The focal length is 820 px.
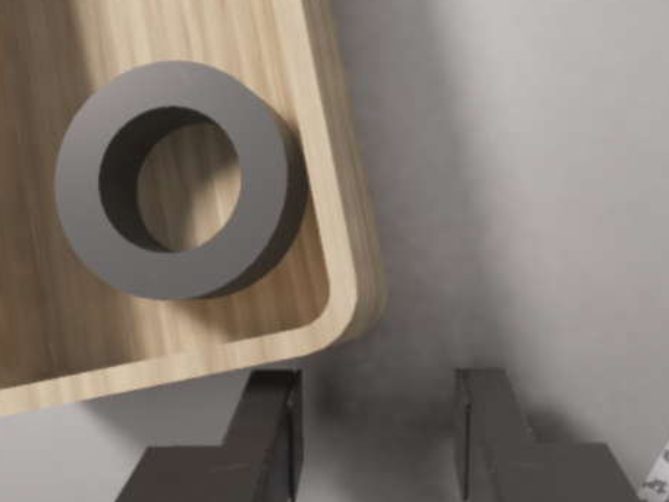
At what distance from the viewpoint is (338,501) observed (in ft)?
0.628

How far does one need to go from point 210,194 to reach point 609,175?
0.093 m

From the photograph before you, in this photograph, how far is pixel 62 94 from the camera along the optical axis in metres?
0.207

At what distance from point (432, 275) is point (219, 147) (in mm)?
59

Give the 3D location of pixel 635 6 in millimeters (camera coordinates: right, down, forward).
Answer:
(69, -56, 183)

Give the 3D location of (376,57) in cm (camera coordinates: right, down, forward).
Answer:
(1.0, -4.6, 19.5)

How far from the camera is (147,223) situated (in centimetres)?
20.1

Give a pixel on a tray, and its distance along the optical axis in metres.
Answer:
(12, 74), 0.210 metres

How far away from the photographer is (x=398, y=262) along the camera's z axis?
191 millimetres

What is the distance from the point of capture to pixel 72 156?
18.5 centimetres

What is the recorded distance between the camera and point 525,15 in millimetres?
188

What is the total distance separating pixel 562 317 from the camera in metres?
0.183

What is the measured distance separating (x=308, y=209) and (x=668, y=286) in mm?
84

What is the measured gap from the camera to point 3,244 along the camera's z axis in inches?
7.65
